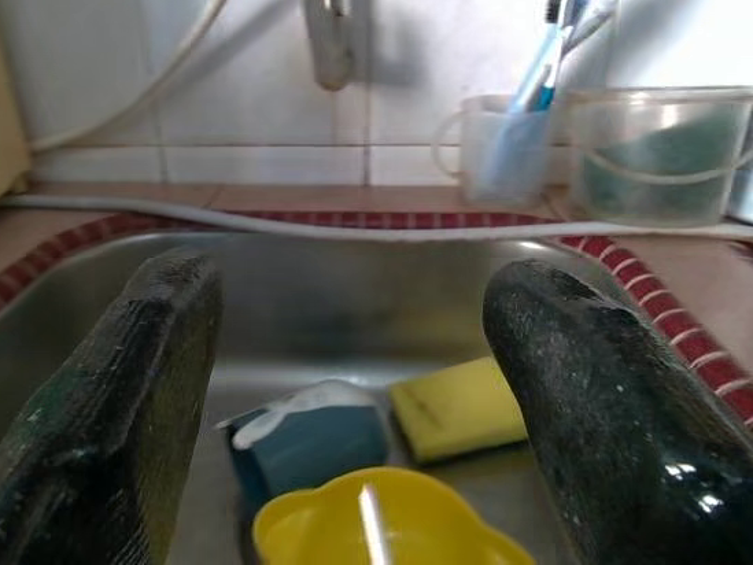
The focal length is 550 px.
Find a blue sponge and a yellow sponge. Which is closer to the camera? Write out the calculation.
Blue sponge: pixel (306, 434), depth: about 34.0 cm
Yellow sponge: pixel (458, 409), depth: about 40.4 cm
Comparison: 34.0 < 40.4
Answer: blue sponge
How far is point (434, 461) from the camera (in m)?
0.386
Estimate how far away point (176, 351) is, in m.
0.072
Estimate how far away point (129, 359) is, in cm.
6.5
